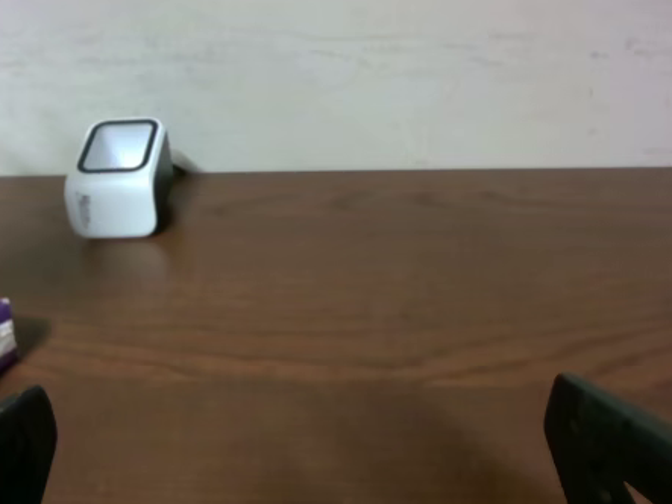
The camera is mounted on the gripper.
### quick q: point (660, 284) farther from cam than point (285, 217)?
nope

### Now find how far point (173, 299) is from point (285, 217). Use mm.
roughly 160 millimeters

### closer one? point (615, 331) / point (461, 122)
point (615, 331)

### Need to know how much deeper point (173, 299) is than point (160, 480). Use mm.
roughly 132 millimeters

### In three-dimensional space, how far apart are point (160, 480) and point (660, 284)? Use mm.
roughly 391 millimeters

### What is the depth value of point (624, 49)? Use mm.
roughly 532 millimeters

